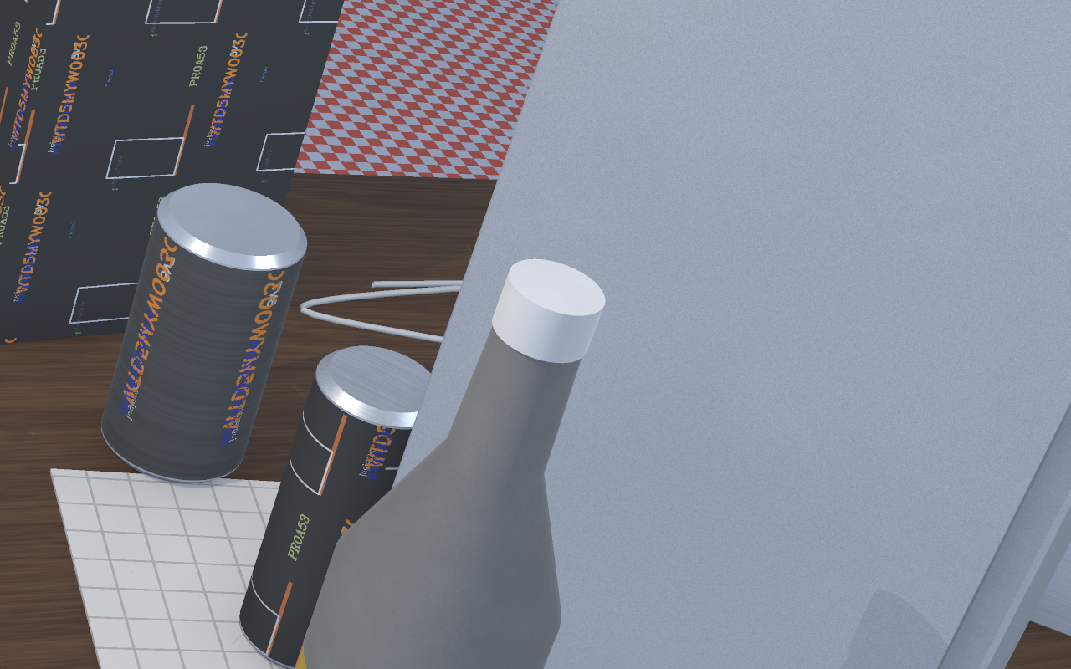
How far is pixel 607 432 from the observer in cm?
88.7

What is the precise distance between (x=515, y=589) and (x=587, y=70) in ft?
0.601

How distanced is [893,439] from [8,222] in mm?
467

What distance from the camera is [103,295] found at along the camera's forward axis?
1186mm

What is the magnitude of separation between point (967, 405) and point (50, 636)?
39.6 centimetres

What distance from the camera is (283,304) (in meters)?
1.084

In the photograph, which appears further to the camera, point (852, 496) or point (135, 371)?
point (135, 371)

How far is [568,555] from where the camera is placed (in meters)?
0.913

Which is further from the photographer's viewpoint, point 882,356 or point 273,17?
point 273,17

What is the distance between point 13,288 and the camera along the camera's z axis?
1.152 meters

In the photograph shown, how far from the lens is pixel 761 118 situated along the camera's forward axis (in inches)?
32.24

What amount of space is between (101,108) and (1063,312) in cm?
49.4

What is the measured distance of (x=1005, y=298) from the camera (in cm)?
80.4

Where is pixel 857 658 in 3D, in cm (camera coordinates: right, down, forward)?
(11.2, 11.3, 87.5)

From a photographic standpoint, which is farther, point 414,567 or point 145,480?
point 145,480

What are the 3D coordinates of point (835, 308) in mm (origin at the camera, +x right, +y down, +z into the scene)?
(100, -8, 831)

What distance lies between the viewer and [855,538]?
0.858 meters
